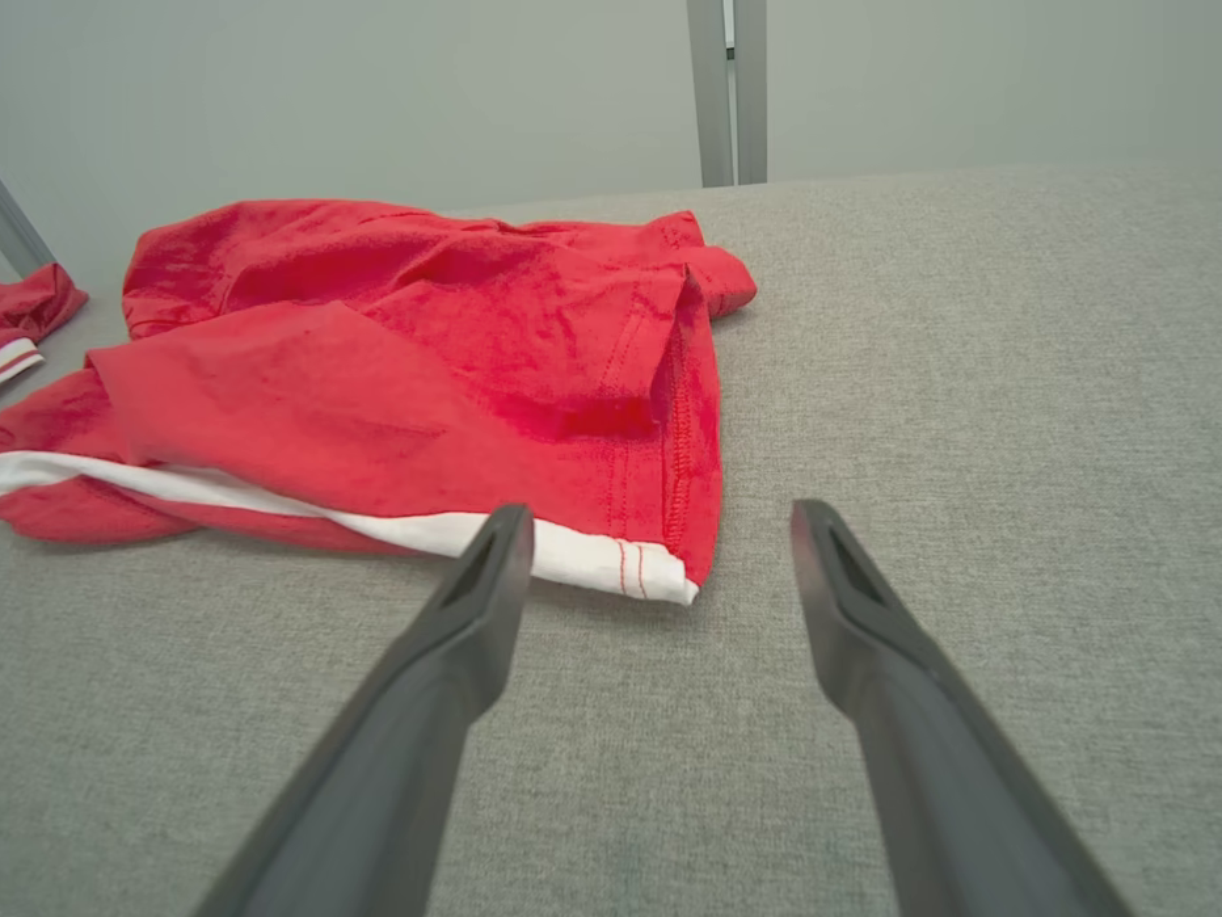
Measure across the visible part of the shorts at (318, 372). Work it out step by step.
True span ≈ 25.0 cm
Endpoints: (96, 350), (718, 412)
Apparent span = √((718 - 96)² + (412 - 350)²) = 625 px
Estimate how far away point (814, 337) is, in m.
0.276
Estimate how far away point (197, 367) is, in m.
0.242
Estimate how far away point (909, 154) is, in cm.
70.7
